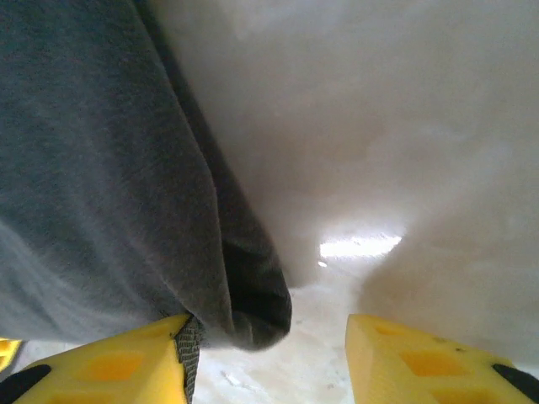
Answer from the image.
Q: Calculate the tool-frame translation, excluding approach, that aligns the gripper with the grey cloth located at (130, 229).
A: Left 0.039 m, then up 0.026 m.
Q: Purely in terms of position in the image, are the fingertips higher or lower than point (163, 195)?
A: Lower.
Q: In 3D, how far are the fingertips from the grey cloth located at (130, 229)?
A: 0.049 m.
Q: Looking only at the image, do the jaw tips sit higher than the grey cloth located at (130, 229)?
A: No.
